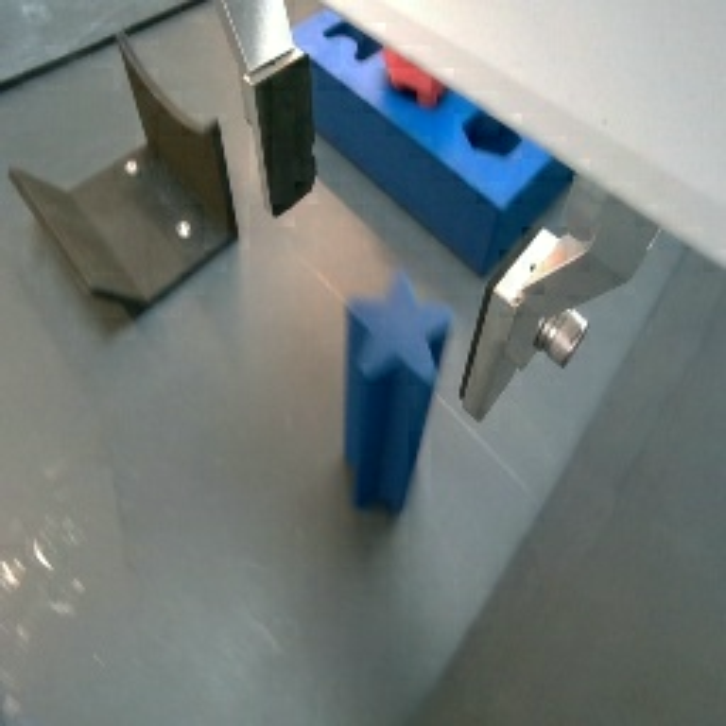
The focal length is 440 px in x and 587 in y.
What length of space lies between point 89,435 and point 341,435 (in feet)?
0.492

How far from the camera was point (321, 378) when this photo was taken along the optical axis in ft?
0.930

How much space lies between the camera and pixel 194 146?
1.003ft

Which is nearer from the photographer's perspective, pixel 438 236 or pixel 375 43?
pixel 438 236

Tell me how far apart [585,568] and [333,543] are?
12.3cm

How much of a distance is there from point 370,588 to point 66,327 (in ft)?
0.779

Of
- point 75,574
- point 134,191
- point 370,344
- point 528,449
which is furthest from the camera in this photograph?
point 134,191

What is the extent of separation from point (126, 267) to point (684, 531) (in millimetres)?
342

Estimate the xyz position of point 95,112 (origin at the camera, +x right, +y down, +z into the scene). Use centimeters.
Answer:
(-24.0, -17.4, 40.4)

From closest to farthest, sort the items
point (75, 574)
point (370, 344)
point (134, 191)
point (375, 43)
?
point (370, 344), point (75, 574), point (134, 191), point (375, 43)

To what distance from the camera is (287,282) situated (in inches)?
12.54

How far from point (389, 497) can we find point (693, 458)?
0.479ft

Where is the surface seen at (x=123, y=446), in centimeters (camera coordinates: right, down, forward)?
(-13.6, 3.7, 25.8)

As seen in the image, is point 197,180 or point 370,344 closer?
point 370,344

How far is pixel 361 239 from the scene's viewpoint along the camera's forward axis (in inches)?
13.40

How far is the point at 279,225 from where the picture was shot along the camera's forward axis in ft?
1.130

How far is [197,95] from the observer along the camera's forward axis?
1.378ft

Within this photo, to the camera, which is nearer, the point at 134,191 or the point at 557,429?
the point at 557,429

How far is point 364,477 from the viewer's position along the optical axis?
223 mm

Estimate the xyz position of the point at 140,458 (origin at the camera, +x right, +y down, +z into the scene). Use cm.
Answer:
(-12.5, 4.1, 25.6)

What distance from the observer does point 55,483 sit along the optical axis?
0.247m

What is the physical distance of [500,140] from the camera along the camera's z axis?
1.168 feet

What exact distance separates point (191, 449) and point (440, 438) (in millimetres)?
148
